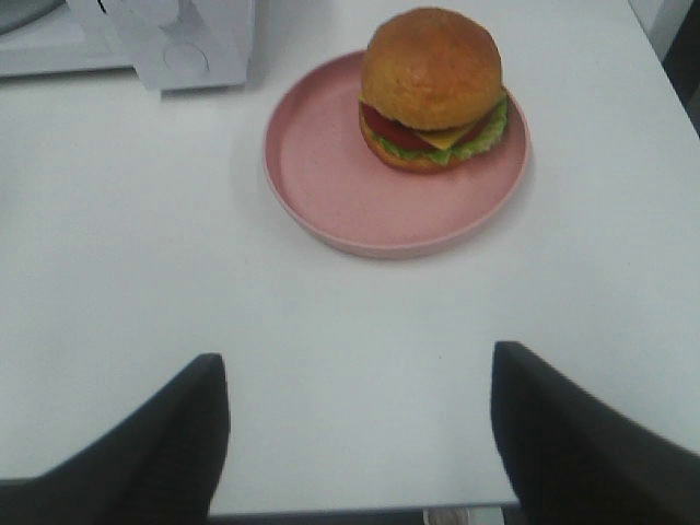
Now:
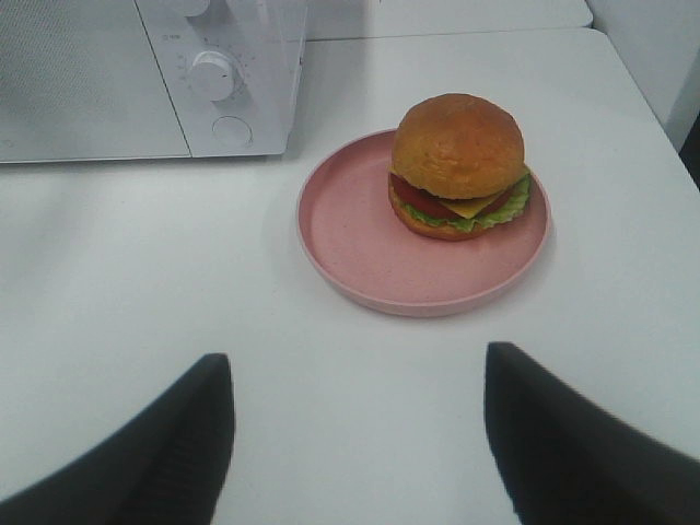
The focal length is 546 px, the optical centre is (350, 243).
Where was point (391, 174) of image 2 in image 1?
[361, 103]
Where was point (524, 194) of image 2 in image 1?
[502, 119]
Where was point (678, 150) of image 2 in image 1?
[662, 60]
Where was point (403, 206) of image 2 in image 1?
[375, 138]
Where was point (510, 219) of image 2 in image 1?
[488, 148]
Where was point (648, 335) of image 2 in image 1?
[628, 261]
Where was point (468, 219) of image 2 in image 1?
[444, 150]
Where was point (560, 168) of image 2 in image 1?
[540, 87]
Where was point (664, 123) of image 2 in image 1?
[648, 30]
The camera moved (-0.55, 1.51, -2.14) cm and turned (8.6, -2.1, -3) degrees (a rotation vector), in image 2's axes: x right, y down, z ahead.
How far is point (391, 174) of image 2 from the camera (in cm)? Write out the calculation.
In image 1: (361, 103)
Lens distortion: small
With the camera's turn undone = (361, 103) rotated by (-8.6, 2.1, 3) degrees = (386, 189)
Disparity in y = 189 - 174 = 15 px
Pixels from centre = 189 - 243 = -54 px
Depth = (focal length * move down - pixels from centre * move ahead) / disparity = (546 * 1.51 - (-54) * (-2.14)) / 15 = (824.46 - 115.56) / 15 = 708.9 / 15 = 47.3 cm
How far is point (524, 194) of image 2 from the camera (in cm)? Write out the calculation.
In image 1: (502, 119)
Lens distortion: small
With the camera's turn undone = (502, 119) rotated by (-8.6, 2.1, 3) degrees = (524, 211)
Disparity in y = 211 - 194 = 17 px
Pixels from centre = 211 - 243 = -32 px
Depth = (focal length * move down - pixels from centre * move ahead) / disparity = (546 * 1.51 - (-32) * (-2.14)) / 17 = (824.46 - 68.48) / 17 = 755.98 / 17 = 44.5 cm
